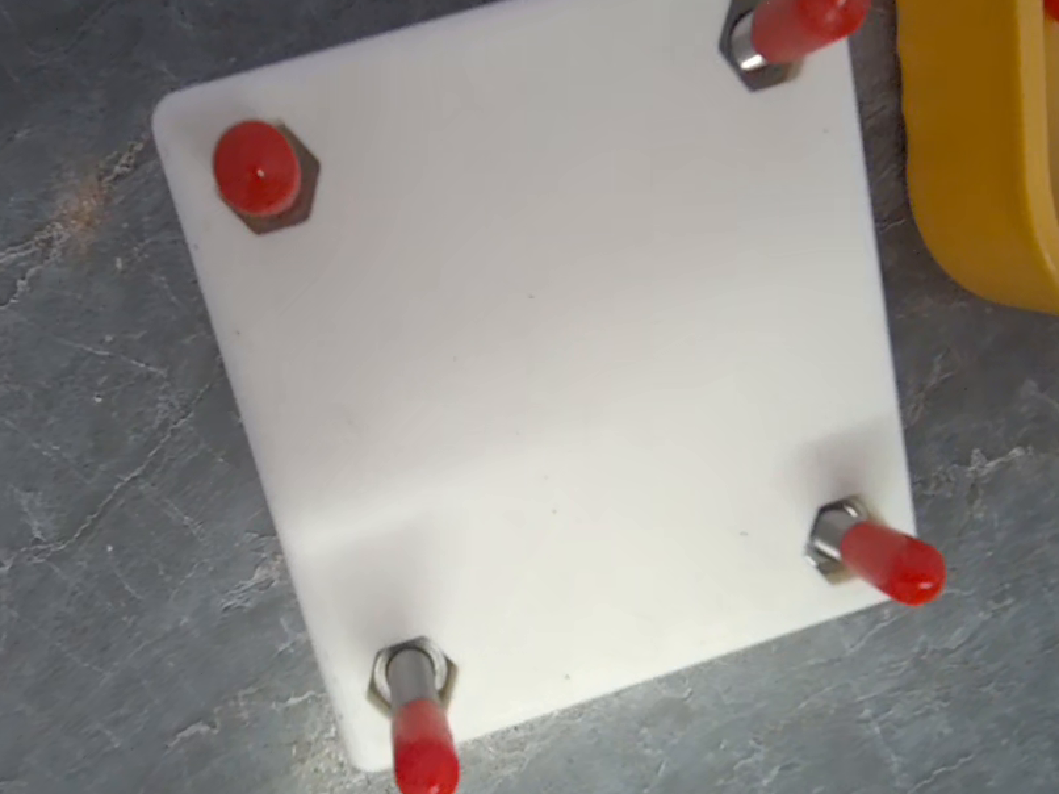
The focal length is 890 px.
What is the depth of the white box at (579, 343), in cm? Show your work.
True size ≈ 10.6 cm
Endpoints: (485, 7), (671, 673)
Apparent size = √((671 − 485)² + (673 − 7)²) = 691 px
Depth = focal length × true size / apparent size = 890 × 10.6 / 691 = 13.7 cm
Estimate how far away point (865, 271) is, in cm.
14.7
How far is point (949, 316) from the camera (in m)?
0.267
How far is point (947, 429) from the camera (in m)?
0.274
